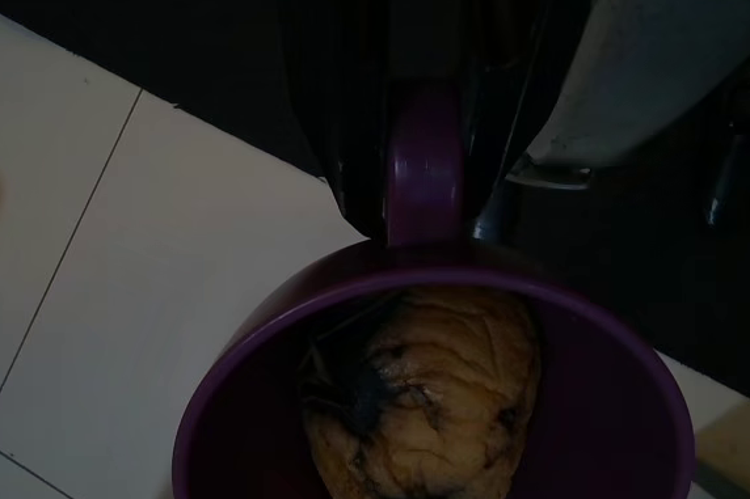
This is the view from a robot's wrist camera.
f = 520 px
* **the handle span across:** 11 mm
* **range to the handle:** 78 mm
